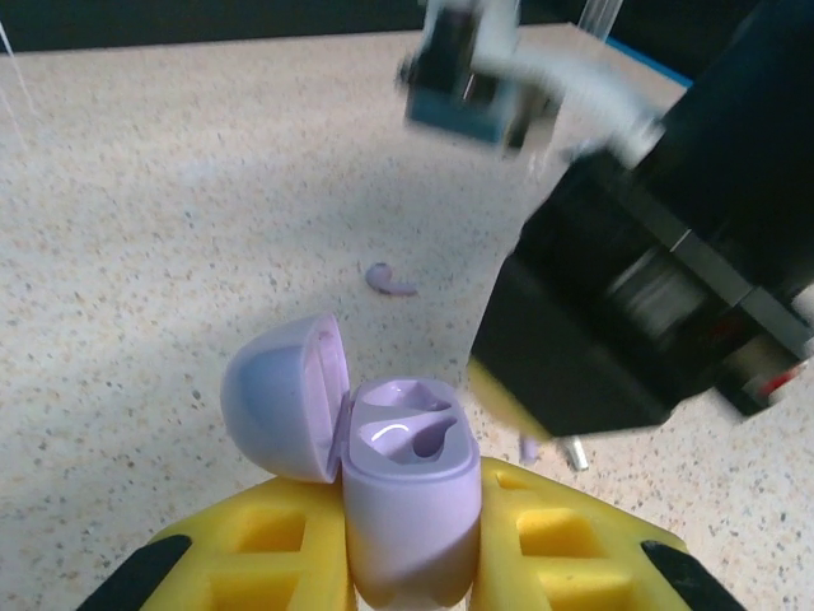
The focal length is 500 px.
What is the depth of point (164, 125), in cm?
39.6
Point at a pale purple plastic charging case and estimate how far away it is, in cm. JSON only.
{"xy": [400, 438], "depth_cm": 7.6}
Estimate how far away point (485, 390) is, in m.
0.156
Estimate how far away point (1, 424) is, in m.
0.216
